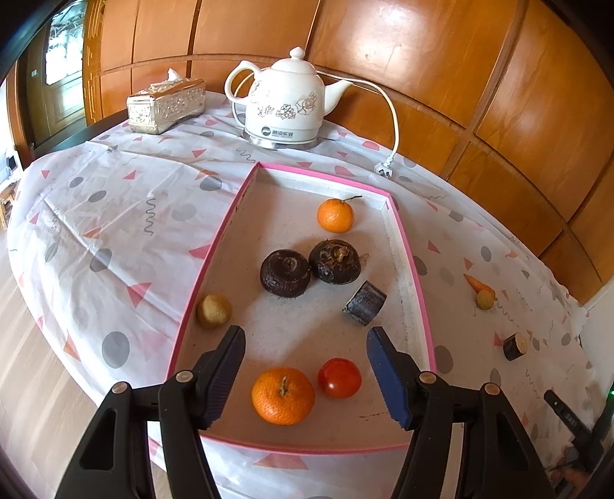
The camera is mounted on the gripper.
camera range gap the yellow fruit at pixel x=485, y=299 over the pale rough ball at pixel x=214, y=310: 3.9 in
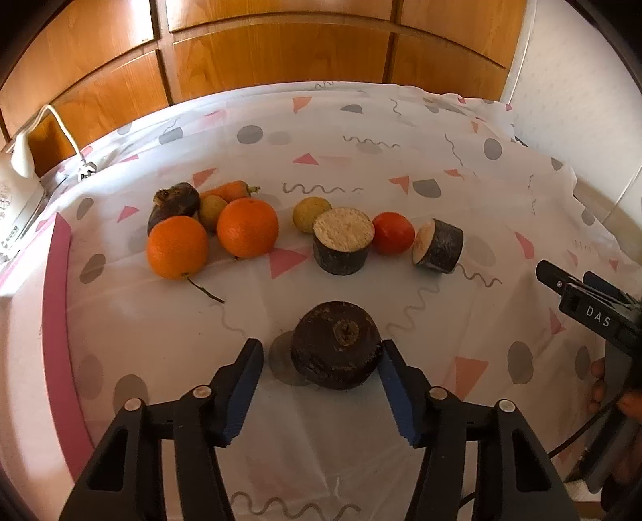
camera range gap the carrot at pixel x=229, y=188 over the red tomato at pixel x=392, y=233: 0.9 in
